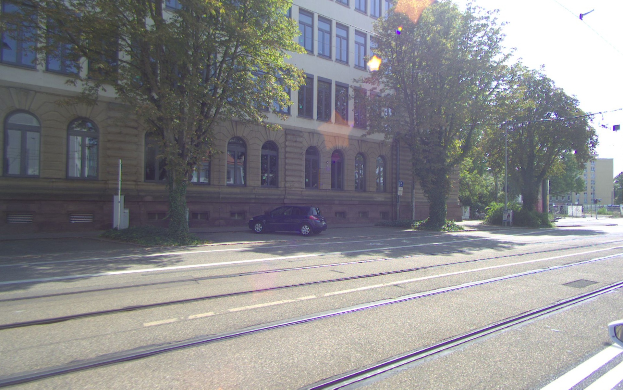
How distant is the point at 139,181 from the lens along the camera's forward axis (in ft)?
55.3

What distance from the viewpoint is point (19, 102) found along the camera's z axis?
14.3 metres

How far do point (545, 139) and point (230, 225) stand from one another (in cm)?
2644

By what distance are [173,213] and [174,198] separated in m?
0.54

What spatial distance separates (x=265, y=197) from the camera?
20.5 meters

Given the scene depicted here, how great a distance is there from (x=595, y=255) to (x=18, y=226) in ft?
72.3

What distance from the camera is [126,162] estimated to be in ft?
54.2

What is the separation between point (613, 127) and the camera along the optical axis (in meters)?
17.2

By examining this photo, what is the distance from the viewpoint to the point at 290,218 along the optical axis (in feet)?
51.9

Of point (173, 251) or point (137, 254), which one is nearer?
point (137, 254)

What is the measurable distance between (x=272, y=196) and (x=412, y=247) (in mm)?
11616

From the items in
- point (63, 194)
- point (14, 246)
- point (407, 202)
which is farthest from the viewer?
point (407, 202)

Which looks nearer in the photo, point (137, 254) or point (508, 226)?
point (137, 254)

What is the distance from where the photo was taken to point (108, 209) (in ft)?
52.1

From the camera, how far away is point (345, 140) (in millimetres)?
24293

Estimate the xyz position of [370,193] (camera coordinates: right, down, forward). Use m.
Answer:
(4.51, -0.27, 25.60)

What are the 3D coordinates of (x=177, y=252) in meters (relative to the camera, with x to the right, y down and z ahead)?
(-4.01, 1.55, 9.41)

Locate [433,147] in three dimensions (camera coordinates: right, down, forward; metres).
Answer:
(7.64, -3.02, 20.32)

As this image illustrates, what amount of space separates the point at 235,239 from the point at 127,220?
24.1ft

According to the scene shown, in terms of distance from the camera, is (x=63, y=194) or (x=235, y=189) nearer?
(x=63, y=194)

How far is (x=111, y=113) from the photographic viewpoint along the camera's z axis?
16123 millimetres

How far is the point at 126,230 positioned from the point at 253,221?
583 centimetres

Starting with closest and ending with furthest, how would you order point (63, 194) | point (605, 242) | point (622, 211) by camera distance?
point (605, 242)
point (63, 194)
point (622, 211)
